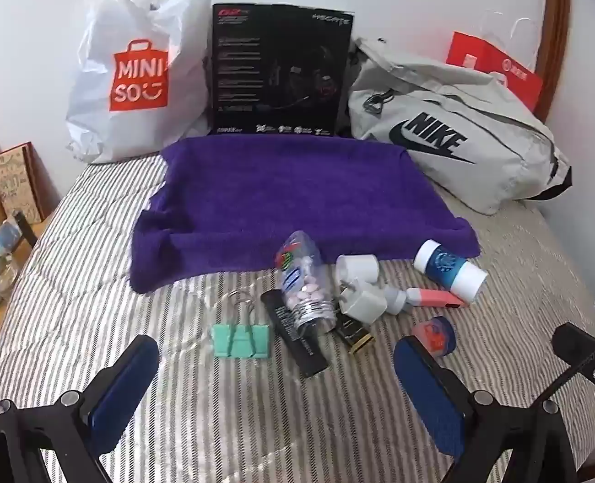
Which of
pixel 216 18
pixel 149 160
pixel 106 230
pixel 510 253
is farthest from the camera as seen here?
pixel 149 160

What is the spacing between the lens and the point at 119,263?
246mm

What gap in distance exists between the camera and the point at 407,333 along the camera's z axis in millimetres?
230

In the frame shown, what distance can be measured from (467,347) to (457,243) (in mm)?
119

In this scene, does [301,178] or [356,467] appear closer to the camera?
[356,467]

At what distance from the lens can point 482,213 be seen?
1.285 ft

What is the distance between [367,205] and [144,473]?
359mm

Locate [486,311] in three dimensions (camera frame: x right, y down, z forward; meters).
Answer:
(0.213, 0.074, 0.257)

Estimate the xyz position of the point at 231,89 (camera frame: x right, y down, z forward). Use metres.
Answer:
(-0.100, -0.241, 0.389)

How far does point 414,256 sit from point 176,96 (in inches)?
14.65

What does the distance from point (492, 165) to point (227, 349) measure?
0.423 meters

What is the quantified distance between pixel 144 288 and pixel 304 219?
0.597 ft

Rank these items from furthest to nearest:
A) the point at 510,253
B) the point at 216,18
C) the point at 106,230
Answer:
the point at 510,253
the point at 216,18
the point at 106,230

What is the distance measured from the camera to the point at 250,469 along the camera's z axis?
13.9cm

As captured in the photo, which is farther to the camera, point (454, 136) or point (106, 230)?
point (454, 136)

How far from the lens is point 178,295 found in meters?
0.231

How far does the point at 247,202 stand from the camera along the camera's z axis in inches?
12.69

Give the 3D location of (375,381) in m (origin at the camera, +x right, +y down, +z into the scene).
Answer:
(0.063, 0.109, 0.196)

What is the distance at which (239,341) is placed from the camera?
198mm

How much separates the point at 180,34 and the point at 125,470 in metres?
0.469

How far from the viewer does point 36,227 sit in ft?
1.613

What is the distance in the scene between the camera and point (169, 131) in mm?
371

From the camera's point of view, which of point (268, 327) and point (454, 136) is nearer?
point (268, 327)
